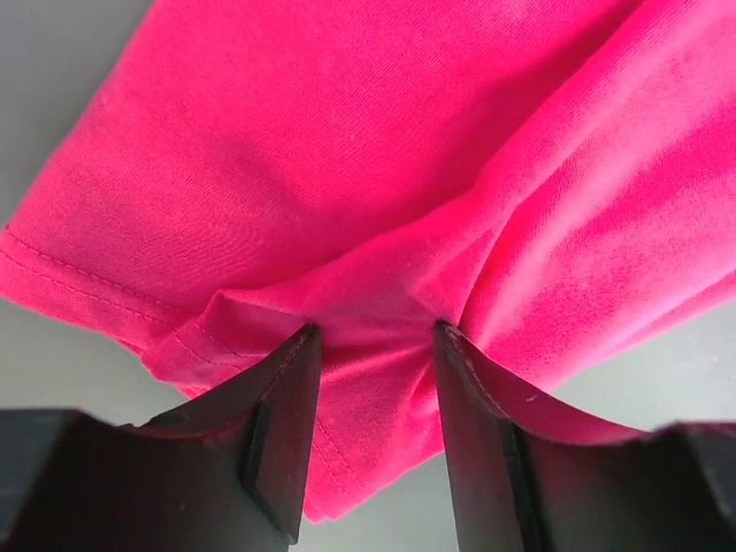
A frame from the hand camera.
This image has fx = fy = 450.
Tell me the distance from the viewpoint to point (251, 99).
about 4.4 inches
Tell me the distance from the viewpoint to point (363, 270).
about 5.1 inches
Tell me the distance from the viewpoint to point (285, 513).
about 3.8 inches
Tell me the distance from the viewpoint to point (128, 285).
about 5.4 inches
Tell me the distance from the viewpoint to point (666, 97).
about 4.3 inches
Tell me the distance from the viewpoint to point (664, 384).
about 6.5 inches
